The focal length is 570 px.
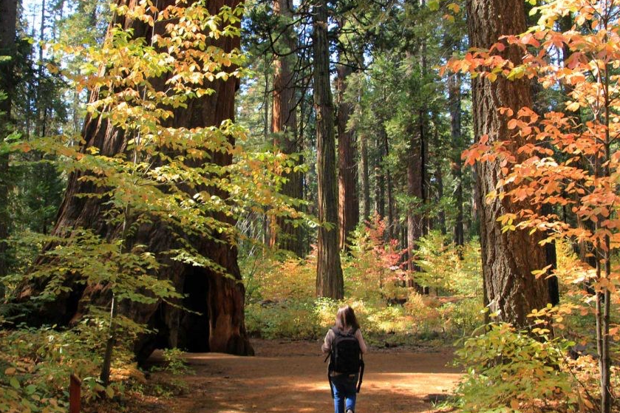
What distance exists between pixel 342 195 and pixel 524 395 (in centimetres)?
1983

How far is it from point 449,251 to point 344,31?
839 cm

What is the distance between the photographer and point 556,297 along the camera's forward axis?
6.33 metres

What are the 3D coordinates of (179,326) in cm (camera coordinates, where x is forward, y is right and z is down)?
(1072, -246, 228)

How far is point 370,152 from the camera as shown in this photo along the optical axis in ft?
121

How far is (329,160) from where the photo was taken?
15.8m

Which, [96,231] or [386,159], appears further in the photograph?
[386,159]

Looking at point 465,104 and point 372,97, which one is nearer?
point 372,97

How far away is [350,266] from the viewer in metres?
20.7

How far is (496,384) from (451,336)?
10.3 m

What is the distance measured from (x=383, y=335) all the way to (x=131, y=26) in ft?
34.8

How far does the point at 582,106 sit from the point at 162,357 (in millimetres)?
7541

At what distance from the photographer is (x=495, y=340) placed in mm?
4635

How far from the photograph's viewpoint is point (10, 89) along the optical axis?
14.5 metres

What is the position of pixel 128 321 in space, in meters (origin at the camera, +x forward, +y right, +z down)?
(6.05, -1.94, 1.23)

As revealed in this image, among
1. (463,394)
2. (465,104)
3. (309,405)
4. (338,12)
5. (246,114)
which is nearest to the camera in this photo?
(463,394)

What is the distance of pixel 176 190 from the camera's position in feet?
19.6

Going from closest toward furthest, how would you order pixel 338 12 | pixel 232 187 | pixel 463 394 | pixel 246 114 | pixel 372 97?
pixel 463 394, pixel 232 187, pixel 338 12, pixel 372 97, pixel 246 114

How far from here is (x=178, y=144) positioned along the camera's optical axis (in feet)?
19.4

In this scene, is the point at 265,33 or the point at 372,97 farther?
the point at 372,97

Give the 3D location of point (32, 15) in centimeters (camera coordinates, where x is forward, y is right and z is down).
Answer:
(4551, -2265, -1558)

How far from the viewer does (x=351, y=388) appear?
20.4 ft

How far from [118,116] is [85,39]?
0.82m
